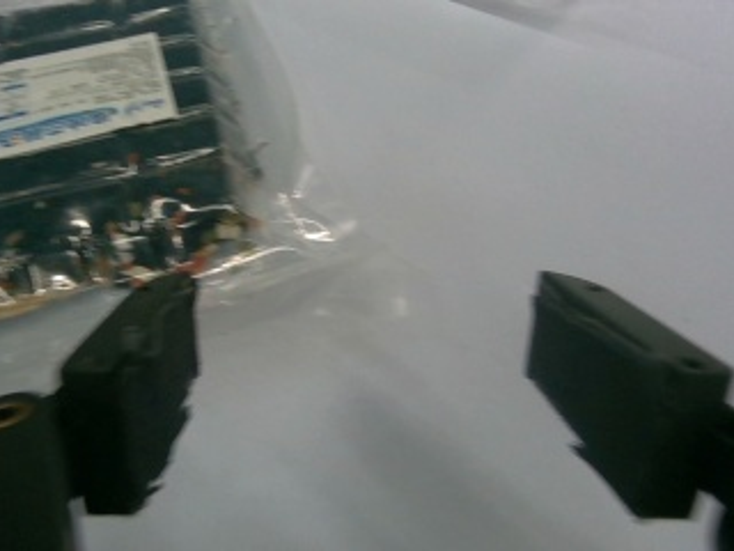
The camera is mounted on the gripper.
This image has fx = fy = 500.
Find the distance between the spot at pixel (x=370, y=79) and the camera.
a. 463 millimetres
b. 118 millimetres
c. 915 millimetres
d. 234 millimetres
d
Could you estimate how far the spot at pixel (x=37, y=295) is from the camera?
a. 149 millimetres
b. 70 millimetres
a
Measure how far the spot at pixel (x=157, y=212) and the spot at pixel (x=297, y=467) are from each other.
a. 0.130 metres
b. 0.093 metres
b
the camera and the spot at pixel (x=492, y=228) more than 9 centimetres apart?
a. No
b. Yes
b
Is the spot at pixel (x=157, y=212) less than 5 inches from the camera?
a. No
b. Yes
a
